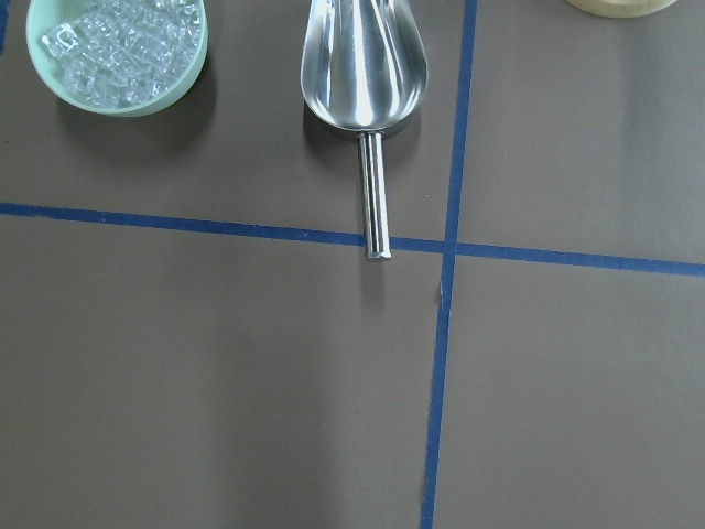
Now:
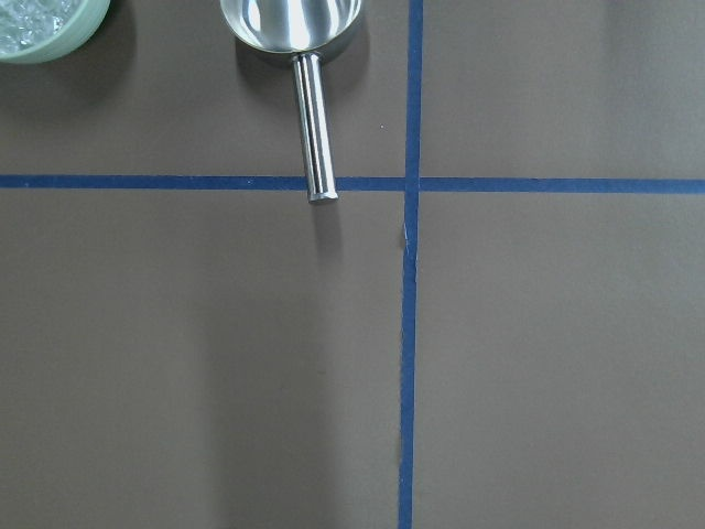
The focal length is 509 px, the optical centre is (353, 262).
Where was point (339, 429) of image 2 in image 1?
[369, 465]
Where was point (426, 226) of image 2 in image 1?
[460, 286]
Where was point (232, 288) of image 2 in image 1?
[282, 328]
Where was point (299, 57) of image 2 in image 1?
[365, 135]
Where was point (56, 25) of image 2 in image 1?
[155, 88]
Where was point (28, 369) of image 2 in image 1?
[84, 389]
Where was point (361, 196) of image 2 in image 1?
[404, 255]
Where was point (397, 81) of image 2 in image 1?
[442, 157]
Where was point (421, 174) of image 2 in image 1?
[458, 240]
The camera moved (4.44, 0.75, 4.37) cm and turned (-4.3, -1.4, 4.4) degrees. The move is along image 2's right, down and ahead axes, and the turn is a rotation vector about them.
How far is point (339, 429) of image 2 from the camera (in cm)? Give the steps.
Match in image 1: (369, 465)
Lens distortion: small
With the camera's turn undone = (369, 465) rotated by (4.3, 1.4, -4.4) degrees = (395, 420)
Disparity in x = 395 − 339 = 56 px
Pixels from centre = 395 − 353 = 42 px
Depth = (focal length × move right − pixels from centre × move ahead) / disparity = (509 × 4.44 − 42 × 4.37) / 56 = (2259.96 − 183.54) / 56 = 2076.42 / 56 = 37.1 cm
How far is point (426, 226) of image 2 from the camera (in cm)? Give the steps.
Match in image 1: (460, 286)
Lens distortion: small
With the camera's turn undone = (460, 286) rotated by (4.3, 1.4, -4.4) degrees = (473, 239)
Disparity in x = 473 − 426 = 47 px
Pixels from centre = 473 − 353 = 120 px
Depth = (focal length × move right − pixels from centre × move ahead) / disparity = (509 × 4.44 − 120 × 4.37) / 47 = (2259.96 − 524.4) / 47 = 1735.56 / 47 = 36.9 cm
